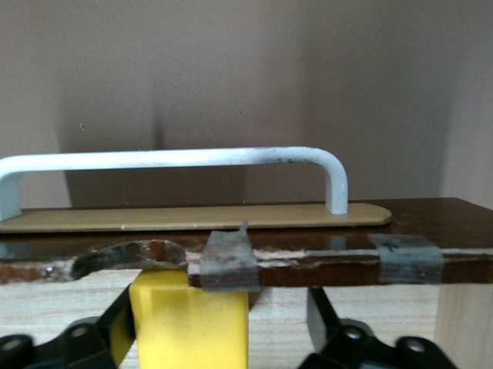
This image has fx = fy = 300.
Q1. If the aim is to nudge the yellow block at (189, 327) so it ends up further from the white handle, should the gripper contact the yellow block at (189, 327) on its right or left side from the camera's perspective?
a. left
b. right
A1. a.

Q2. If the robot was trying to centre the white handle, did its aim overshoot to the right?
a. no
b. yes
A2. b.

